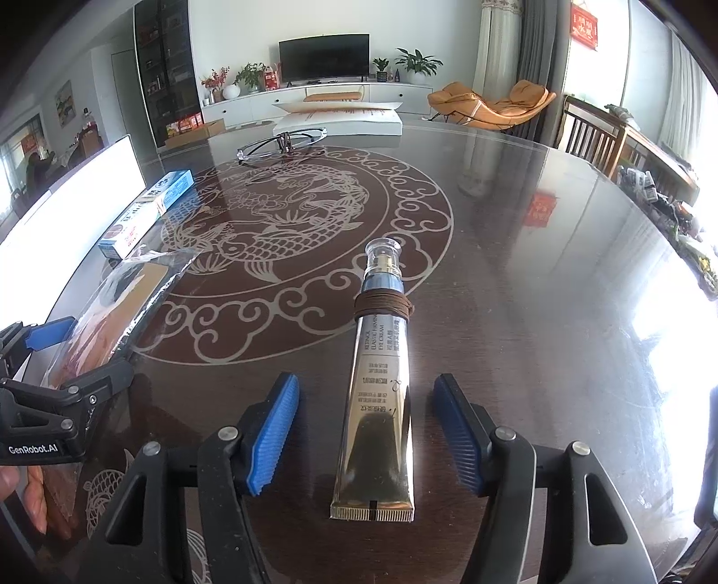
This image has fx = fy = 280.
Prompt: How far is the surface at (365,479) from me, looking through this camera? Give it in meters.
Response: That's 0.081 meters.

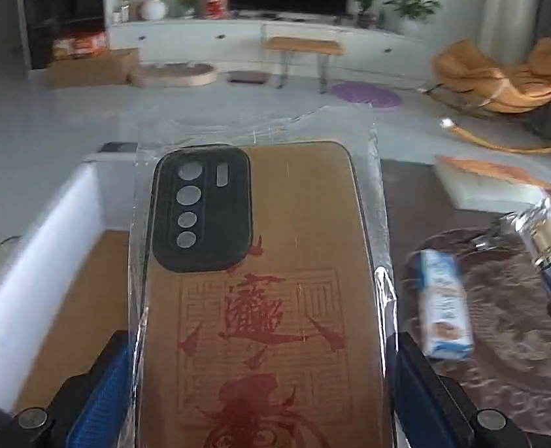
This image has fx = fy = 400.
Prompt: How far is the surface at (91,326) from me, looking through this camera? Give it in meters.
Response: That's 0.361 meters.

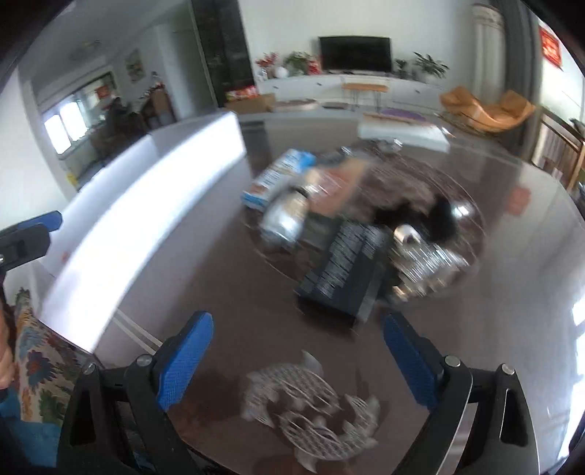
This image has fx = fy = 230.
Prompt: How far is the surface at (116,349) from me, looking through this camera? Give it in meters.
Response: That's 0.194 meters.

